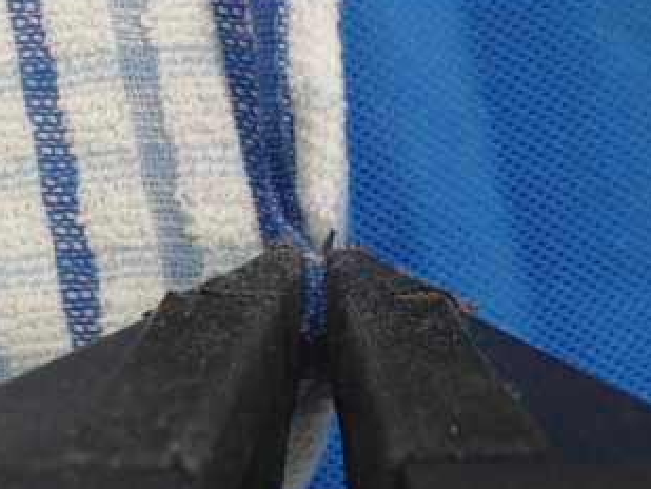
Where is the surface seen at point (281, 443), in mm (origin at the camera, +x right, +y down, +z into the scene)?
(-5, 21, 142)

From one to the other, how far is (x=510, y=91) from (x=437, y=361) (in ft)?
0.233

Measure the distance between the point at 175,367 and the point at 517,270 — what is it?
0.241ft

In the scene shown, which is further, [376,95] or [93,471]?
[376,95]

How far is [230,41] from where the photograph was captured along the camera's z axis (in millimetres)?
176

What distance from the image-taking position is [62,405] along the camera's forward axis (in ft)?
0.339

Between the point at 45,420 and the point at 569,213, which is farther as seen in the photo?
the point at 569,213

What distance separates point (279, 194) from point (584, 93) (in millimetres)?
43

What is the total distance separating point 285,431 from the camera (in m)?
0.146

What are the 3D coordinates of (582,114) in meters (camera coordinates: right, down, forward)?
(0.034, -0.017, 0.177)

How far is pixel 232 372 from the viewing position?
112mm

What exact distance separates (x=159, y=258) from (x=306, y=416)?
0.110 feet

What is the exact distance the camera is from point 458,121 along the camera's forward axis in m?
0.176

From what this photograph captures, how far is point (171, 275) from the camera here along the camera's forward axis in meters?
0.175

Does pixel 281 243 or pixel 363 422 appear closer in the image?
pixel 363 422

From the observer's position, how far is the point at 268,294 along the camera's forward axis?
0.140 meters

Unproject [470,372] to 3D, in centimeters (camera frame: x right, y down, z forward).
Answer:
(1.2, 1.1, 11.3)

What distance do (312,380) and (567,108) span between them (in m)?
0.053

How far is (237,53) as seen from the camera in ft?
0.577

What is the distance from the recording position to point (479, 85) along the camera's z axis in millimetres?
177
